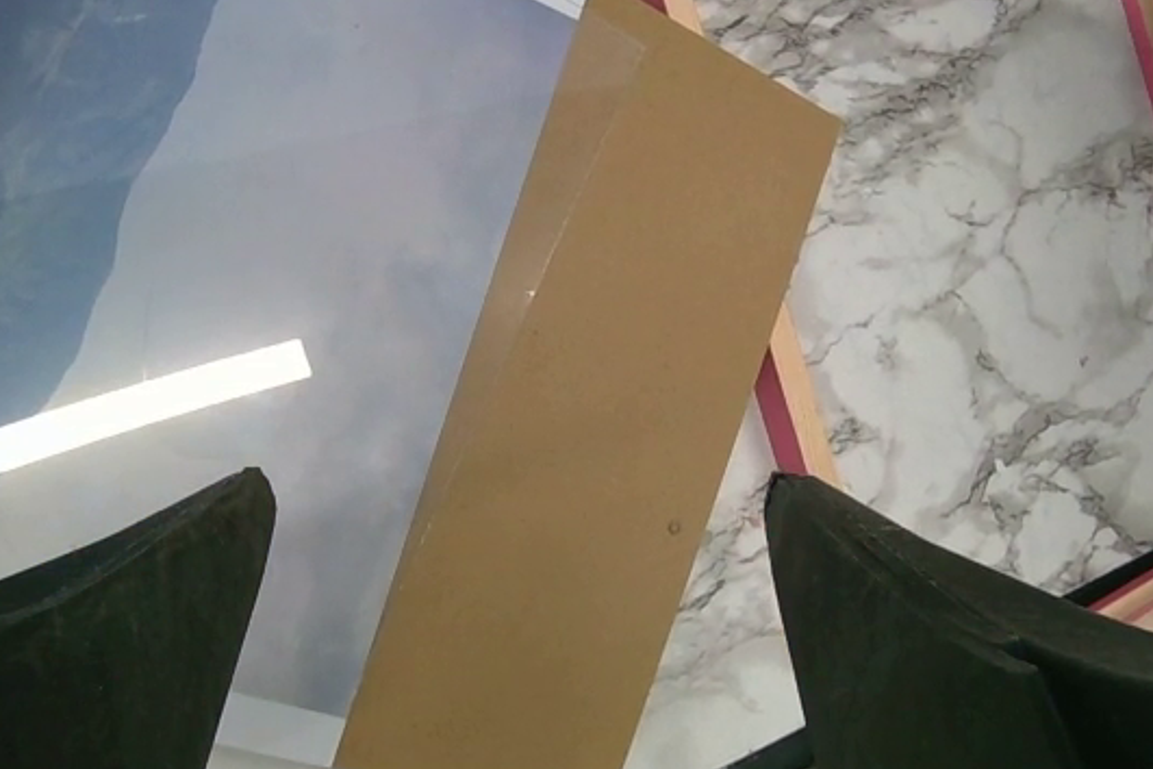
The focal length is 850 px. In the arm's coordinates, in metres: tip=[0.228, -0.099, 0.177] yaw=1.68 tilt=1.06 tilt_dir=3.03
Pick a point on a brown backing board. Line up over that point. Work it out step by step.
Brown backing board: at (576, 476)
Spot straight below the gripper: (375, 505)
Offset right in the image ≈ 0.076 m
Offset up in the image ≈ 0.011 m
Image right, in the arm's axes = (cos(yaw), sin(yaw)) = (cos(1.68), sin(1.68)) = (-0.109, 0.994)
Image up, in the arm's axes = (-sin(yaw), cos(yaw)) = (-0.994, -0.109)
Move = offset right × image right + offset up × image up = 0.076 × (-0.109, 0.994) + 0.011 × (-0.994, -0.109) = (-0.019, 0.074) m
New position = tip + move = (0.228, -0.099) + (-0.019, 0.074) = (0.209, -0.025) m
Distance to move = √((-0.019)² + 0.074²) = 0.076 m
Lined up before the move (within 0.02 m)? 0.076 ≥ 0.02, so no
